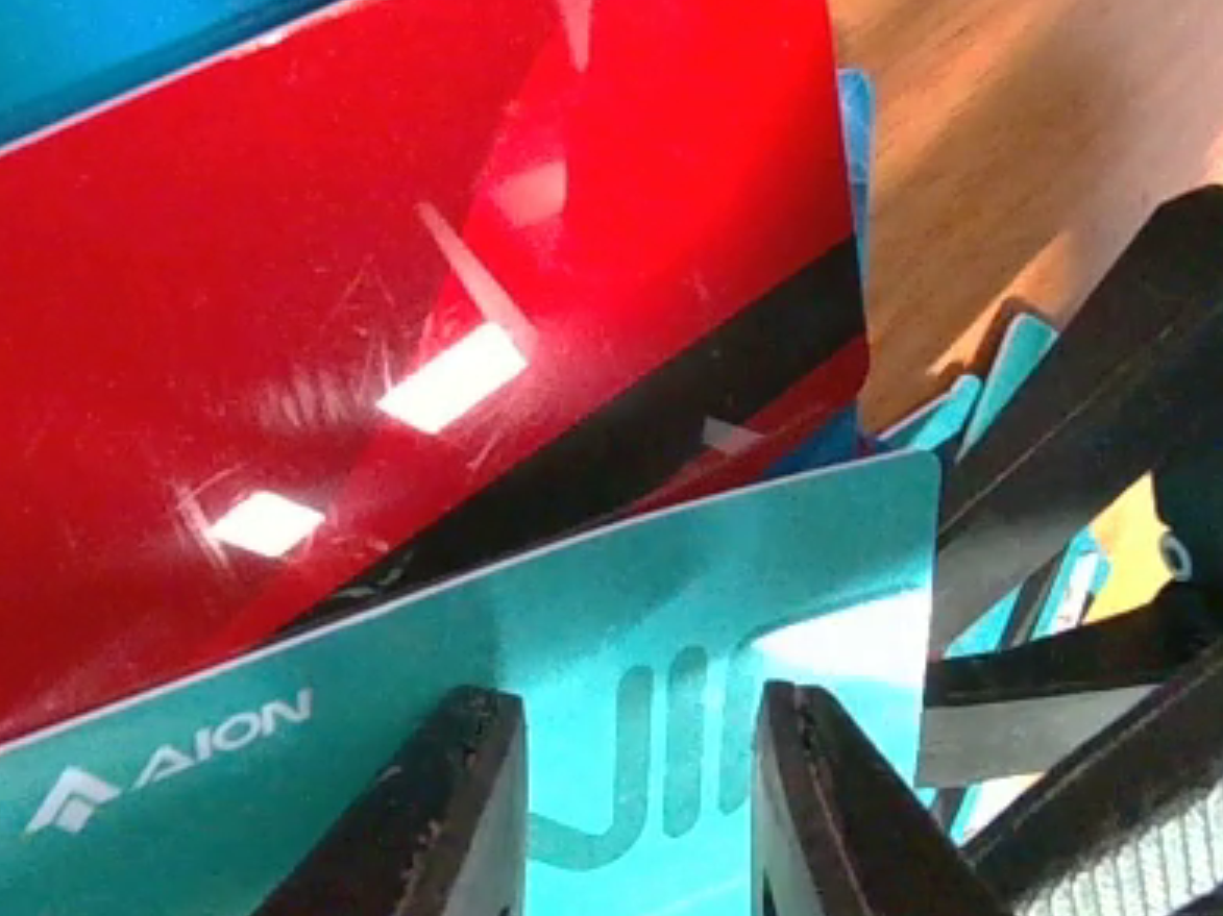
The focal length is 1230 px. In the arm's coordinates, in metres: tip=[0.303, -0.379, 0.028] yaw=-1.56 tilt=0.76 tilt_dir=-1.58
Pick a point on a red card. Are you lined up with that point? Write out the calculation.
Red card: at (455, 270)
Going straight down, the gripper lands at: (589, 711)
Error right in the picture ≈ -0.007 m
Error up in the picture ≈ 0.039 m
Picture right, in the arm's axes = (cos(yaw), sin(yaw)) = (cos(-1.56), sin(-1.56)) = (0.011, -1.000)
Picture up, in the arm's axes = (-sin(yaw), cos(yaw)) = (1.000, 0.011)
Move = error right × picture right + error up × picture up = -0.007 × (0.011, -1.000) + 0.039 × (1.000, 0.011) = (0.039, 0.007) m
Target = tip + move = (0.303, -0.379) + (0.039, 0.007) = (0.342, -0.372) m
Distance to move = √(0.039² + 0.007²) = 0.040 m
Lined up (within 0.02 m)? 0.040 ≥ 0.02, so no
